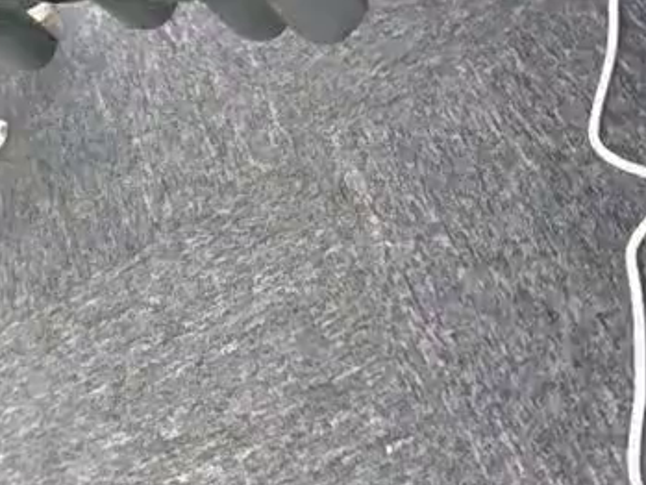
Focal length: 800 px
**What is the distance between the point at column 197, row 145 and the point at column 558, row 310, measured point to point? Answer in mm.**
About 377 mm

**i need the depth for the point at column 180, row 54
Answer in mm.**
About 850 mm

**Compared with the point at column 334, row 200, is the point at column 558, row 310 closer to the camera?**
Yes

